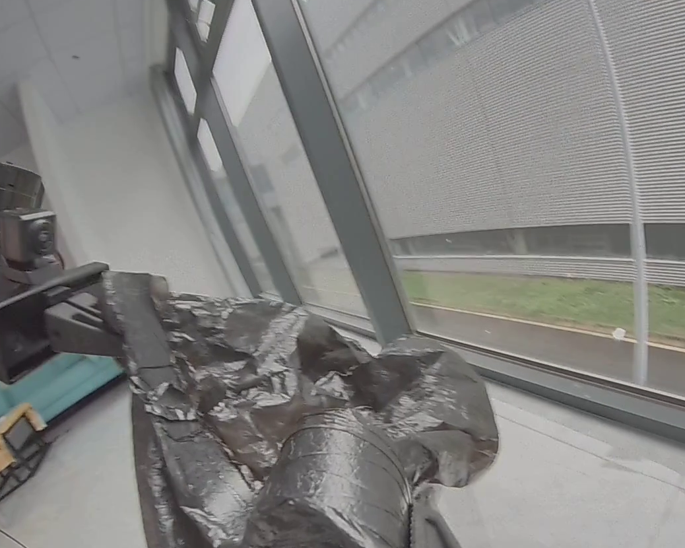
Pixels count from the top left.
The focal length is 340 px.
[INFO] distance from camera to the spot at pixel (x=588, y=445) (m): 0.596
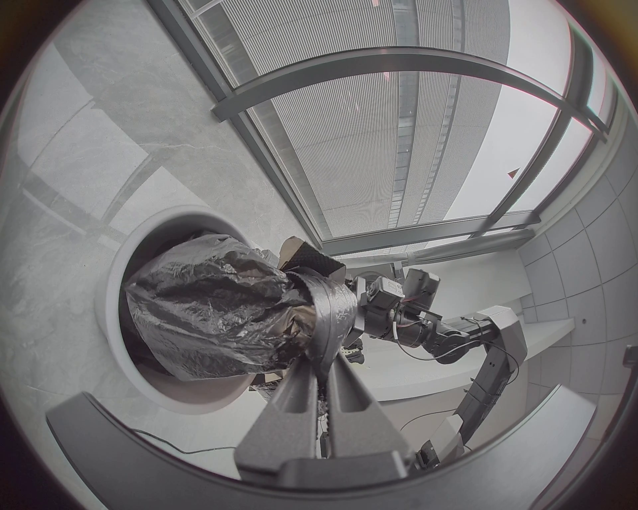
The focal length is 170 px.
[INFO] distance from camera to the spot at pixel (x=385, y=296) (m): 0.213
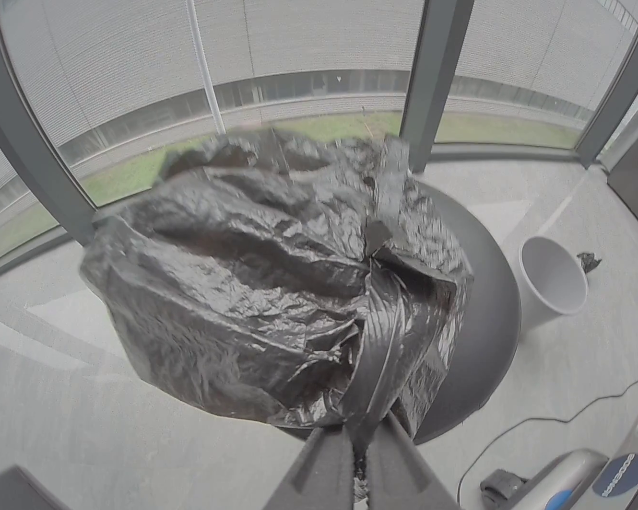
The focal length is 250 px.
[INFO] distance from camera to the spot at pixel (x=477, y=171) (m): 0.983
